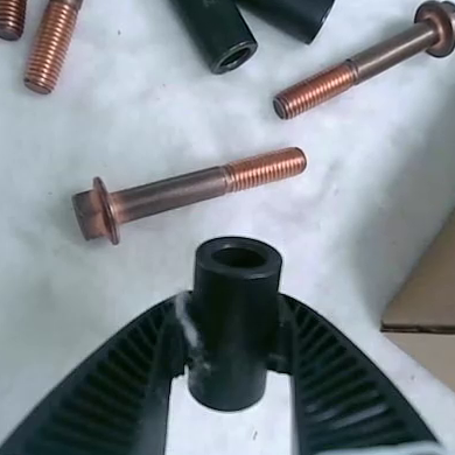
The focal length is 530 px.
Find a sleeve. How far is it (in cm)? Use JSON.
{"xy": [237, 291], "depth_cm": 11.0}
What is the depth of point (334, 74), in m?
0.180
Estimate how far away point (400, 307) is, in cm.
17.4
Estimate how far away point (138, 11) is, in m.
0.178
